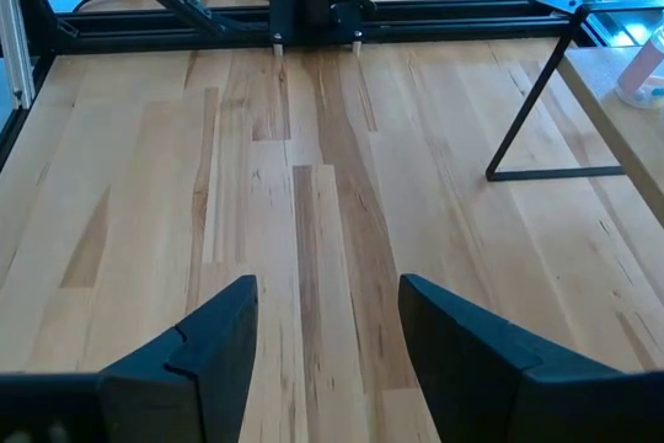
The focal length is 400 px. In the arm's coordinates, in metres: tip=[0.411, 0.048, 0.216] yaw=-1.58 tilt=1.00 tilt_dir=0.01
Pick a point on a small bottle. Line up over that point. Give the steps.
Small bottle: pixel (651, 79)
Where the gripper would land: (317, 431)
Gap right in the image ≈ 0.213 m
Gap up in the image ≈ 0.174 m
Image right, in the arm's axes = (cos(yaw), sin(yaw)) = (cos(-1.58), sin(-1.58)) = (-0.009, -1.000)
Image up, in the arm's axes = (-sin(yaw), cos(yaw)) = (1.000, -0.009)
Move = gap right * image right + gap up * image up = 0.213 * (-0.009, -1.000) + 0.174 * (1.000, -0.009) = (0.172, -0.215) m
Goal = tip + move = (0.411, 0.048) + (0.172, -0.215) = (0.583, -0.167) m
Distance to move = sqrt(0.172^2 + (-0.215)^2) = 0.275 m
Lined up to begin with (within 0.02 m)? 0.275 >= 0.02, so no
